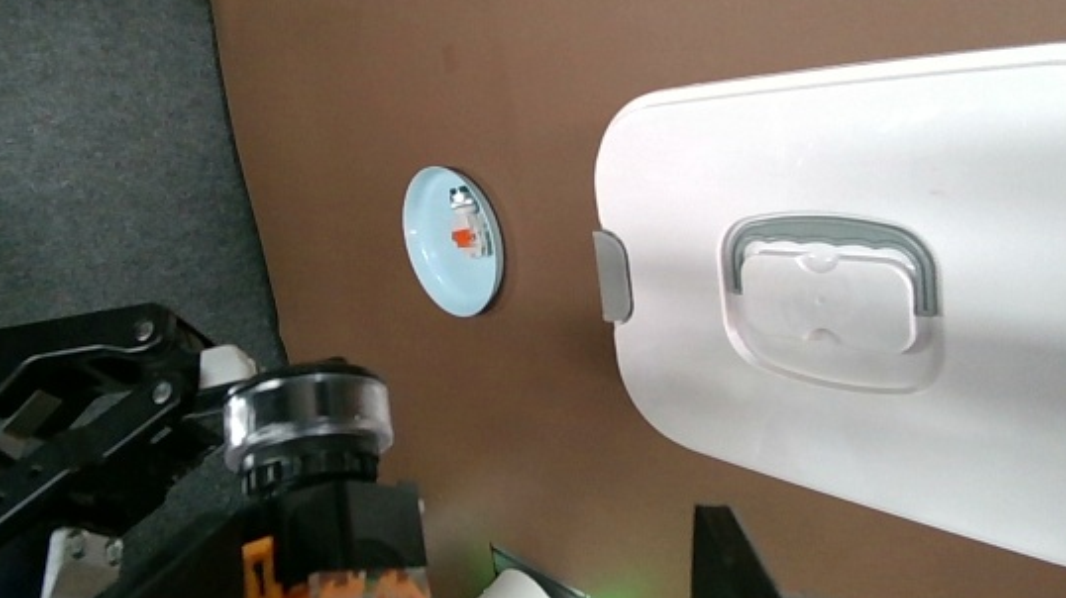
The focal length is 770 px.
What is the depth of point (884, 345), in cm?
39.6
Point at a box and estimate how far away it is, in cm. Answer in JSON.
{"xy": [1037, 161], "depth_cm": 32.3}
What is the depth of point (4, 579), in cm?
21.8
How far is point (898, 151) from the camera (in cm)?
36.6
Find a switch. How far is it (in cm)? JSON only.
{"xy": [333, 547], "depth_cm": 16.7}
